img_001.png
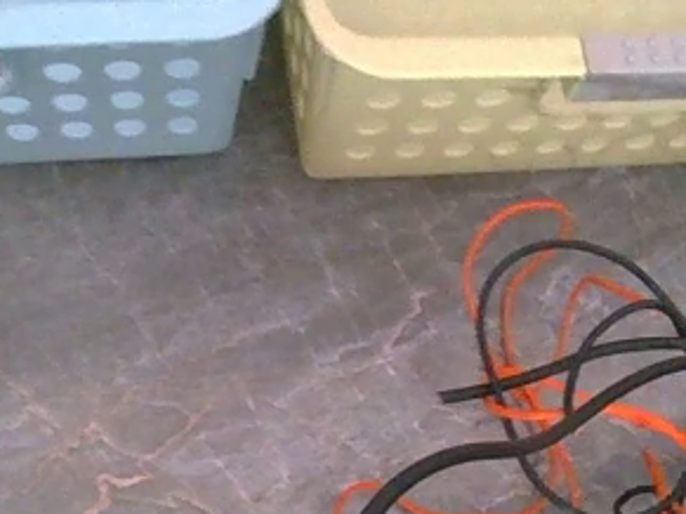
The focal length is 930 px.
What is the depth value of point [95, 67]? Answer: Approximately 22.9 centimeters.
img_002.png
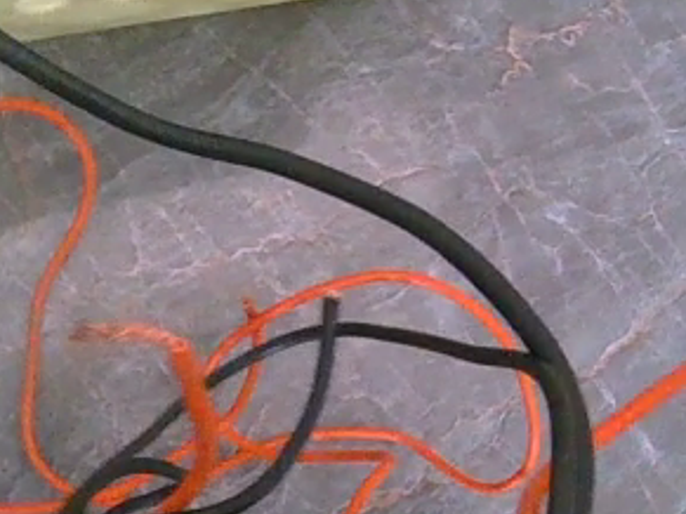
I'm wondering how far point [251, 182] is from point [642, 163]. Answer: That's roughly 9.2 centimeters.
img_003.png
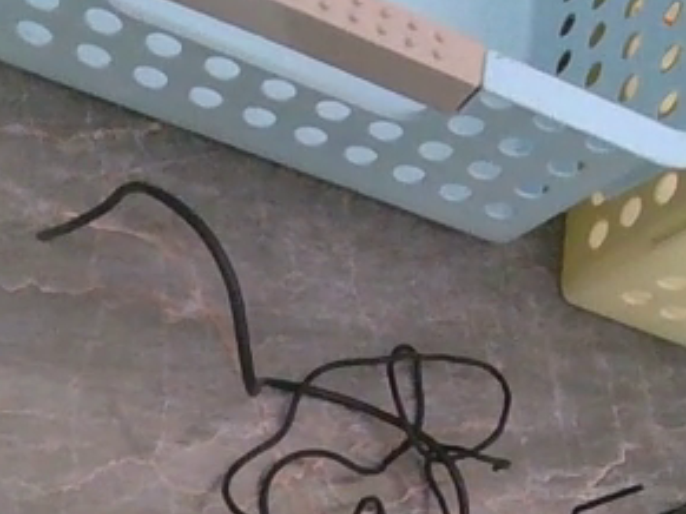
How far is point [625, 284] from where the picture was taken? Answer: Point [625, 284] sits about 27.1 centimeters away.
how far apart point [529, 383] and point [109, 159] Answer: Around 13.8 centimeters.
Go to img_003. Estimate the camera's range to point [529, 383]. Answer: The depth is 27.9 centimeters.
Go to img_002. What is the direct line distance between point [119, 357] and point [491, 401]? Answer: About 7.6 centimeters apart.
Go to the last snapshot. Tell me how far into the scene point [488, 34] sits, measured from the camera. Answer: 31.8 centimeters or so.
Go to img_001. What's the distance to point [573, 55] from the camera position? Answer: 22.2 centimeters from the camera.
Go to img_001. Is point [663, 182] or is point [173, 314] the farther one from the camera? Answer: The more distant is point [663, 182].
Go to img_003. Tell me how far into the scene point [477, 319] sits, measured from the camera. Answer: It's about 27.9 centimeters away.
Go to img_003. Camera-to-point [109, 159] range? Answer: Approximately 25.0 centimeters.
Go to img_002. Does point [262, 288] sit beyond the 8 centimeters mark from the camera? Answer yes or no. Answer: Yes.
